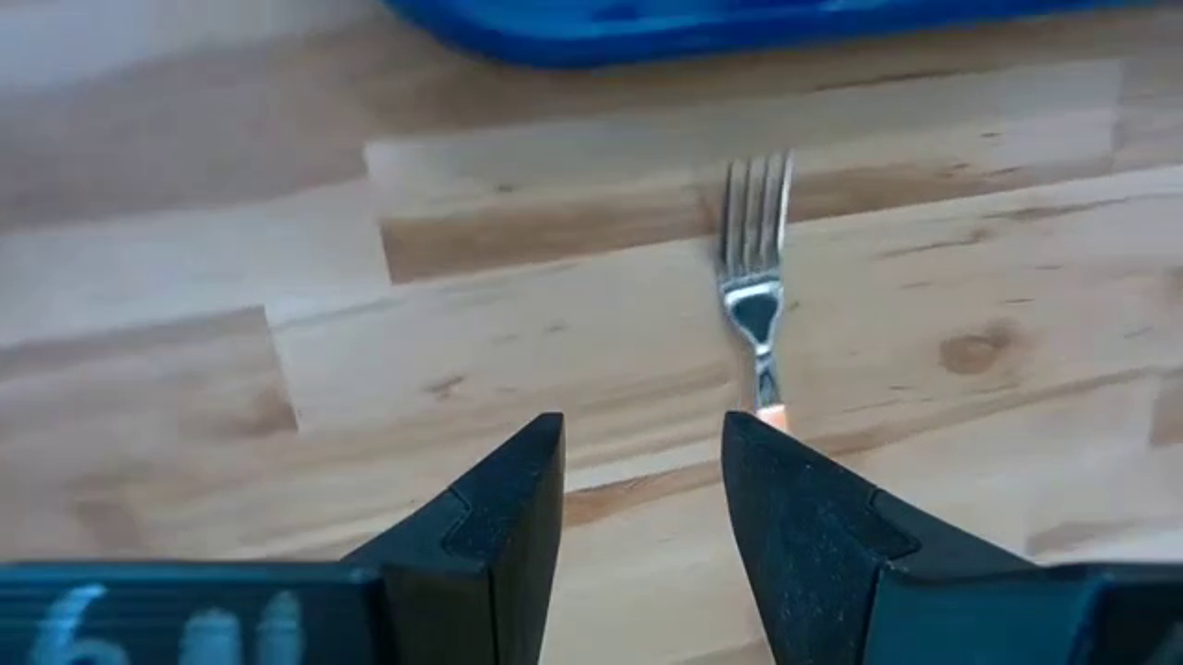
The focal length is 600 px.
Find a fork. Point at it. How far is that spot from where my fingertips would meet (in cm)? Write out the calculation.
Where the fingertips would meet: pixel (651, 443), depth ≈ 11.0 cm
Fork: pixel (758, 176), depth ≈ 21.0 cm
Forward = object depth − fingertip depth = 21.0 − 11.0 = 10.0 cm
Right of the fingertips ≈ 4.7 cm
Down from the fingertips ≈ -7.6 cm
Straight-line distance = √(forward² + right² + down²) = √(10.0² + 4.7² + (-7.6)²) = 13.4 cm
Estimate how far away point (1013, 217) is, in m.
0.235
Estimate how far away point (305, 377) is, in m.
0.200
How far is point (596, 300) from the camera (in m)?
0.212
